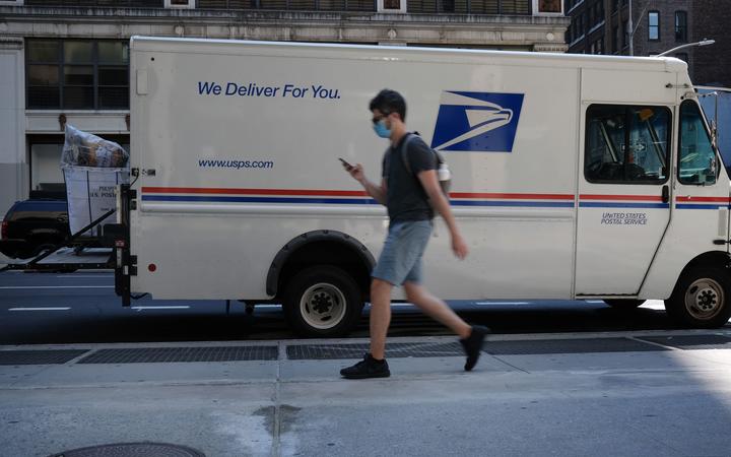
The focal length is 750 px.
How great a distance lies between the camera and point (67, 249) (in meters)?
9.10

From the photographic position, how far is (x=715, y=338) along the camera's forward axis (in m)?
7.98

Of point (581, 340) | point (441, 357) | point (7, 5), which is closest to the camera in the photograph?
point (441, 357)

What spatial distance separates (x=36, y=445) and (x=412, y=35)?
27.6 m

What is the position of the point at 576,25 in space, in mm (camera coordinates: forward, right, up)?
(75375, 21079, 20267)

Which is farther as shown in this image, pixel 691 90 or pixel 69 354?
pixel 691 90

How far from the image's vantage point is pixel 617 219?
847 cm

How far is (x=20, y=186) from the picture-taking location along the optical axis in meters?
28.4

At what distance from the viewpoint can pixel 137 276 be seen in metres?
7.80

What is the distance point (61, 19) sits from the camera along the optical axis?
92.4 ft

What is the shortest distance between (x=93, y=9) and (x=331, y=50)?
23.2m

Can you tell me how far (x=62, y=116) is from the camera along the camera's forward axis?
93.4 feet

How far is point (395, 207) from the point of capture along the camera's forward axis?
5371 millimetres

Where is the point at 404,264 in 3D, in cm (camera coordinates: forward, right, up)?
(529, 27, -25)

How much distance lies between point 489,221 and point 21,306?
293 inches

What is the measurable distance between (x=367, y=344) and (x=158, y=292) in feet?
7.41

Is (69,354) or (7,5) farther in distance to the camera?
(7,5)

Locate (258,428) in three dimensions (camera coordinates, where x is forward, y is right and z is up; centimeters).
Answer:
(442, -63, -117)

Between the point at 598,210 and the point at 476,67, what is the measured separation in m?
2.11

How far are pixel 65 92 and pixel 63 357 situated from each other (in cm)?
2441

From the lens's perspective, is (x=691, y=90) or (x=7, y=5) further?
(x=7, y=5)

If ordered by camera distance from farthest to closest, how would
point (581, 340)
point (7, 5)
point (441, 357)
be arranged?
point (7, 5), point (581, 340), point (441, 357)

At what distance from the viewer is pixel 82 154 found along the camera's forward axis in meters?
8.44
